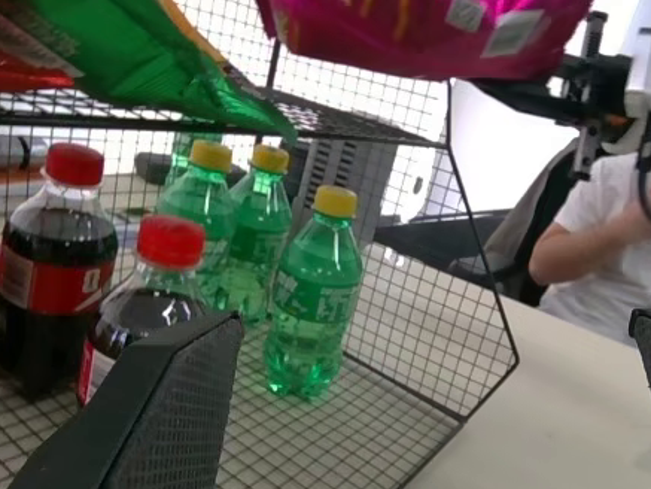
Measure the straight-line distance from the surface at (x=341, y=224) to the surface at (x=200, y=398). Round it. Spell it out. thirty-two centimetres
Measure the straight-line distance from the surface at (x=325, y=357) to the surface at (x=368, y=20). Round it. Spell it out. twenty-four centimetres
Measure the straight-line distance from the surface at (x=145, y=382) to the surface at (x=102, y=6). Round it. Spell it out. fourteen centimetres
